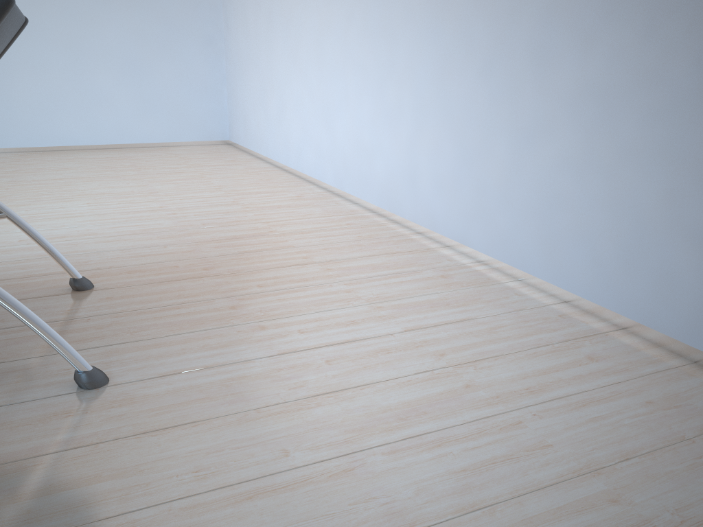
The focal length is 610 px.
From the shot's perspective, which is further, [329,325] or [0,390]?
[329,325]

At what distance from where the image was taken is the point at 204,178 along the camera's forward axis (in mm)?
4385

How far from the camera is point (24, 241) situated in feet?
9.13

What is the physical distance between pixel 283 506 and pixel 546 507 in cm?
49

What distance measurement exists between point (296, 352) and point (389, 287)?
24.7 inches

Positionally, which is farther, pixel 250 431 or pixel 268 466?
pixel 250 431

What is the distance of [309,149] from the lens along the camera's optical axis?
4.25 metres

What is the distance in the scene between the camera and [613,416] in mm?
1430

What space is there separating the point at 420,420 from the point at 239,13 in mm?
4939

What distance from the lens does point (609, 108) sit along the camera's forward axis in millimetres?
1870

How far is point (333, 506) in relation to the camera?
1.12 meters

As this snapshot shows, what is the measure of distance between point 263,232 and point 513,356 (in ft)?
5.20

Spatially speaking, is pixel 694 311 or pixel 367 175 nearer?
pixel 694 311

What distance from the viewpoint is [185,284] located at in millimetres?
2260

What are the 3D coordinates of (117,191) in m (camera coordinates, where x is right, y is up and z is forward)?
(-1.51, 0.47, 3.91)

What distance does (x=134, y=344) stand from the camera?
1767mm

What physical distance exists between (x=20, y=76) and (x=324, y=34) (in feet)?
10.6

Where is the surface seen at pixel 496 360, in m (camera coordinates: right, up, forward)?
(0.40, -0.27, 1.70)

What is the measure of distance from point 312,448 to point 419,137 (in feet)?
6.33

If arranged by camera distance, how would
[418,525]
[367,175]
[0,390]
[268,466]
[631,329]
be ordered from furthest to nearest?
[367,175], [631,329], [0,390], [268,466], [418,525]

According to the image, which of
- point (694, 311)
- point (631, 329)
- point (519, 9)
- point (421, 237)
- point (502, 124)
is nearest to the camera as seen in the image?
point (694, 311)

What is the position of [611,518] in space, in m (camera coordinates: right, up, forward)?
(0.47, -0.46, 1.11)

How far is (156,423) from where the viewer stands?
1382mm
